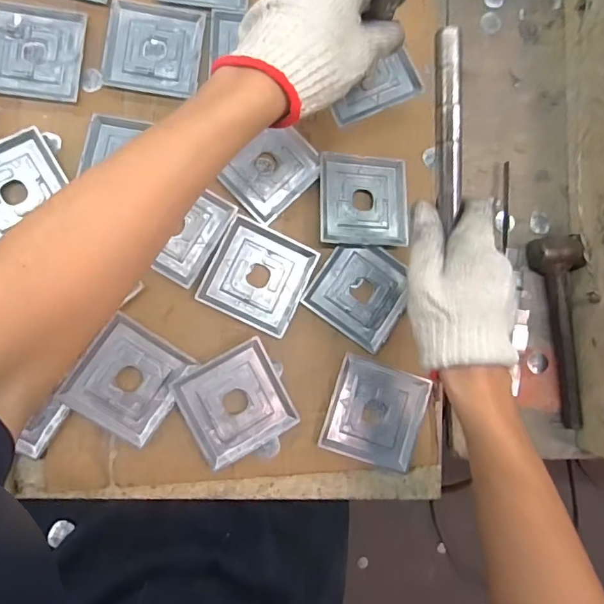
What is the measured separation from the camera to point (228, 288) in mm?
455

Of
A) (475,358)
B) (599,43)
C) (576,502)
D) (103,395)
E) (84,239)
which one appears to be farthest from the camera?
(576,502)

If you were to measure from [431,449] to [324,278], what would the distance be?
0.192m

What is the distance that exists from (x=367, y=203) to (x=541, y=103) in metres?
0.238

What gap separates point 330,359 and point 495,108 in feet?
1.057

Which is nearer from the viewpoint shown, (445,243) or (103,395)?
(445,243)

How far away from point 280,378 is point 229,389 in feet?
0.160

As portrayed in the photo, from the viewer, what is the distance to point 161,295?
447 millimetres

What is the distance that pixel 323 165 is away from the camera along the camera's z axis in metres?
0.463

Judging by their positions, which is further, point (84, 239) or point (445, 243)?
point (445, 243)

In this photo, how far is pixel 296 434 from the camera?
0.464 meters

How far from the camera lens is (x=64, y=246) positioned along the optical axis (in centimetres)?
24.0

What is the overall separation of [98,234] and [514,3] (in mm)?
530

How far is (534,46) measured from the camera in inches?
20.72

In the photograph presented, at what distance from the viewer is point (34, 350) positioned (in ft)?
0.779

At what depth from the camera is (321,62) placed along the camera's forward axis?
0.304 m

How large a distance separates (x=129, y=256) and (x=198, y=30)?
309 millimetres

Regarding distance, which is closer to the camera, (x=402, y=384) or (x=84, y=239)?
(x=84, y=239)

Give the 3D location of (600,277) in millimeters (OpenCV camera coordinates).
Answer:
(288, -25, 480)

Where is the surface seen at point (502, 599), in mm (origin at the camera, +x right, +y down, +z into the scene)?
(144, 213, 378)

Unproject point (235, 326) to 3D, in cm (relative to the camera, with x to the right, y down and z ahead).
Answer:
(-6.3, 2.2, 45.7)

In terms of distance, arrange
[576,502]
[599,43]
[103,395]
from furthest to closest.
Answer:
[576,502]
[599,43]
[103,395]

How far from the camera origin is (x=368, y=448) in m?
0.471
